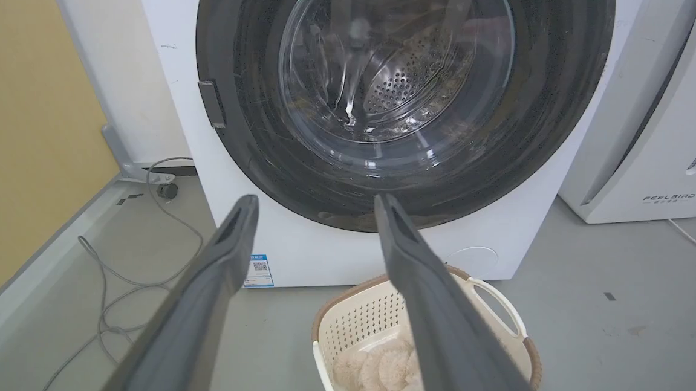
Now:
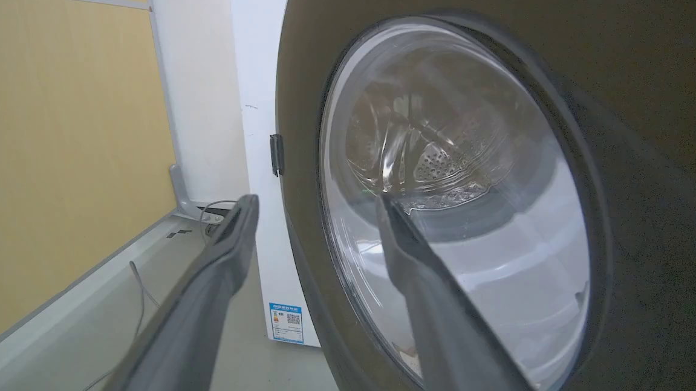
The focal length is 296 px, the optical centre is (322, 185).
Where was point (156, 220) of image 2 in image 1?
[100, 189]
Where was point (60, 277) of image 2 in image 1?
[3, 265]
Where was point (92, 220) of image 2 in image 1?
[23, 200]
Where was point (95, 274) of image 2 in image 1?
[44, 254]
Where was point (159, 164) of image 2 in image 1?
[87, 126]
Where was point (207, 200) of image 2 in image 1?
[152, 160]
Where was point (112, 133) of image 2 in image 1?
[19, 98]
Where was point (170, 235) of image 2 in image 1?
[119, 202]
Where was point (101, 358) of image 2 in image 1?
[70, 336]
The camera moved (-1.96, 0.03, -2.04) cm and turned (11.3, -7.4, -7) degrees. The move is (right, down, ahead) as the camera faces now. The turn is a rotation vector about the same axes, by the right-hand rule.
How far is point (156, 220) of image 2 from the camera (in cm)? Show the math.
In image 1: (100, 189)
Lens distortion: small
Corrected for the turn = (100, 189) rotated by (-11.3, 7.4, 7) degrees = (150, 222)
Disparity in x = 150 − 156 = -6 px, too small to triangulate
Depth ≈ 104.4 cm
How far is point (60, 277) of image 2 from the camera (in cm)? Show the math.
In image 1: (3, 265)
Lens distortion: too large to triangulate
Depth ≈ 73.6 cm
